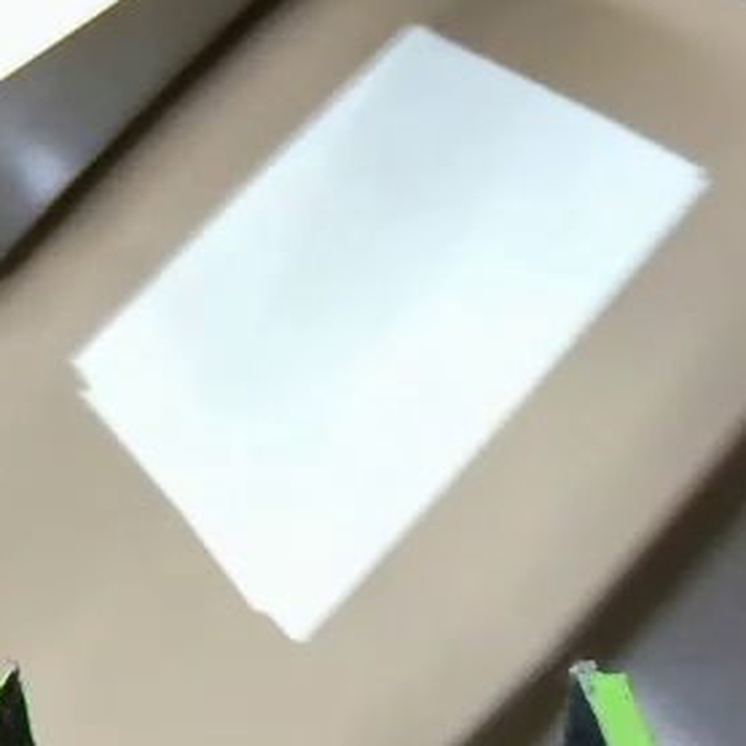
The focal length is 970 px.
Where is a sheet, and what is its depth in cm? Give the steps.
Location: (304, 379)
Edge pixels: (181, 511), (558, 95)
Span in the image = sqrt((558 - 181)^2 + (511 - 95)^2) = 561 px
Actual span: about 30.1 cm
Depth = focal length * actual span / span in the image = 970 * 30.1 / 561 = 52.0 cm
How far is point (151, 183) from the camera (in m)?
0.611
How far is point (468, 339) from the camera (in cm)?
46.2
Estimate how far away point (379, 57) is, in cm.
56.9
